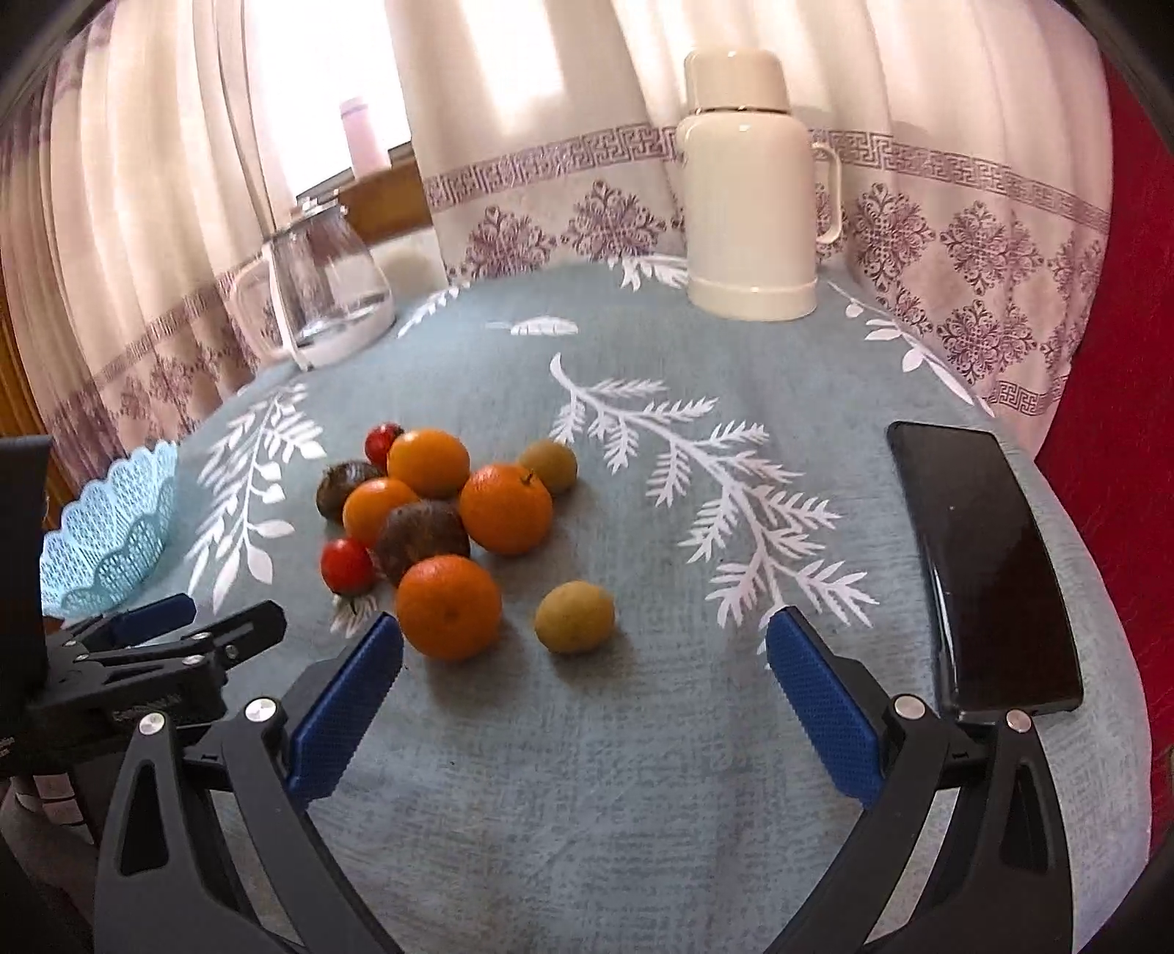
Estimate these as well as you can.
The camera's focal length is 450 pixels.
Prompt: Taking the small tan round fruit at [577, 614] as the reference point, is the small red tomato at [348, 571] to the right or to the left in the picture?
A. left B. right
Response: A.

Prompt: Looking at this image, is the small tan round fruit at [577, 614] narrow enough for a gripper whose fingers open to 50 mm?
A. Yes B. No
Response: A.

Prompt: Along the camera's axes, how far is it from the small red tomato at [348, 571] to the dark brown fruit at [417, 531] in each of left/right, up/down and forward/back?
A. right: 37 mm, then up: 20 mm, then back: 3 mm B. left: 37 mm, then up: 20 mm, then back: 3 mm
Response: A.

